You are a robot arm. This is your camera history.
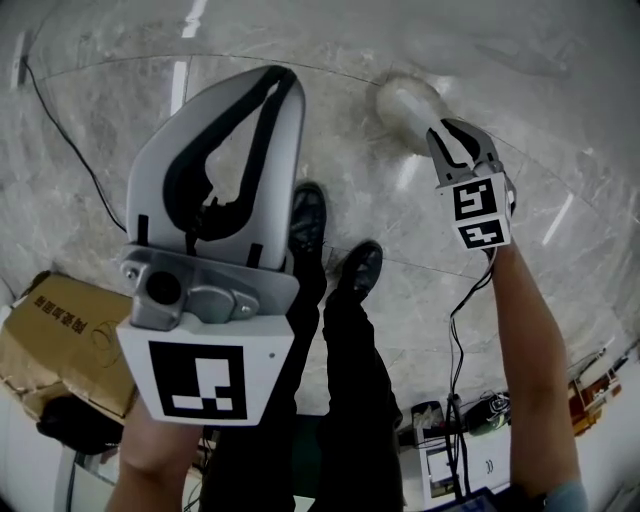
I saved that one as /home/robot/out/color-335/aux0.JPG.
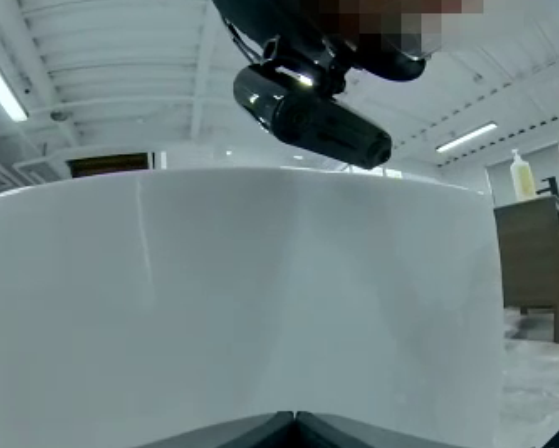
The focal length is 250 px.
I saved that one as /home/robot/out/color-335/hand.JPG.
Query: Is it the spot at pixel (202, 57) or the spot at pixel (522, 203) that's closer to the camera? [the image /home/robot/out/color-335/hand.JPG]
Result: spot at pixel (522, 203)
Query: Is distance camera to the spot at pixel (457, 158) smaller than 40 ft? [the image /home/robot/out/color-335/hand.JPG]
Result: yep
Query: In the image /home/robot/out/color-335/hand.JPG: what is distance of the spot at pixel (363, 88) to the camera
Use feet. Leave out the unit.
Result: 10.3
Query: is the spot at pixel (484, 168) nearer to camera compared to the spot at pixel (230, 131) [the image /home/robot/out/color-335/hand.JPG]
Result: nope
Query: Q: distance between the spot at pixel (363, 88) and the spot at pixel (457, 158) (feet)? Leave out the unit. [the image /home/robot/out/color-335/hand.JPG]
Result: 12.7
